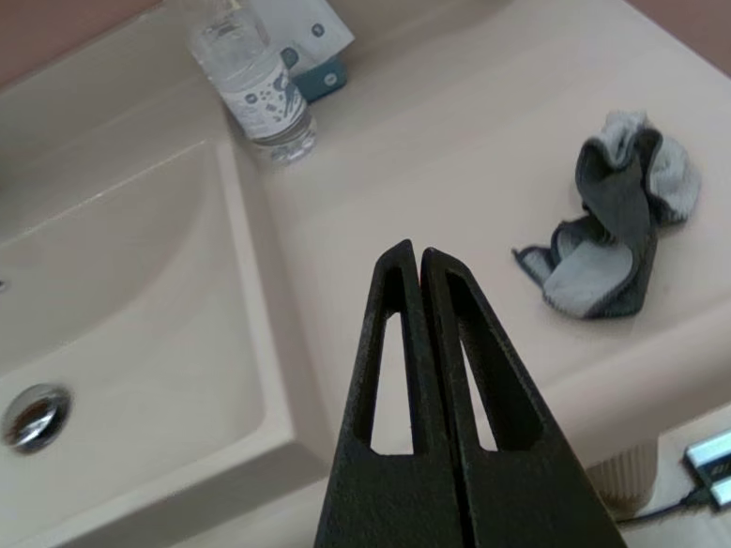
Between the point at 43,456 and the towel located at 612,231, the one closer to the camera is the towel located at 612,231.
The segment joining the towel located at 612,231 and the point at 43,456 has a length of 19.6 in.
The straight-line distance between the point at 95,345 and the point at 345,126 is 12.6 in.
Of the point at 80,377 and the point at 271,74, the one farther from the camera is the point at 80,377.
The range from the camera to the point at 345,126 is 21.8 in.
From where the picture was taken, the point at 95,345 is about 23.1 in away.
